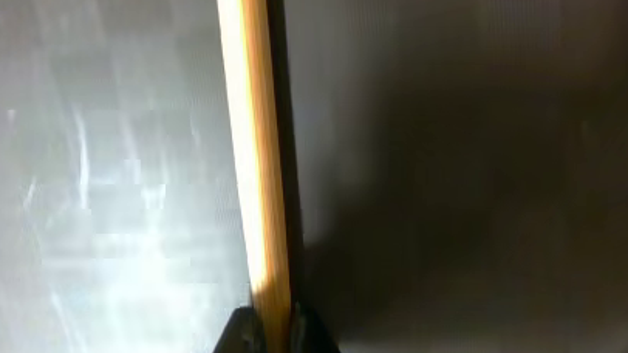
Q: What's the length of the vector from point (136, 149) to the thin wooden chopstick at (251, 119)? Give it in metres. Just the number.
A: 0.025
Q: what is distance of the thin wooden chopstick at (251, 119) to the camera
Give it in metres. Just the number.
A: 0.085
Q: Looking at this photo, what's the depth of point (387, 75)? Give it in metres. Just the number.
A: 0.086
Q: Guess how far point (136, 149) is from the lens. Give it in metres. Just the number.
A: 0.093
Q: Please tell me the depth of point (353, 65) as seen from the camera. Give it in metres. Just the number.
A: 0.085
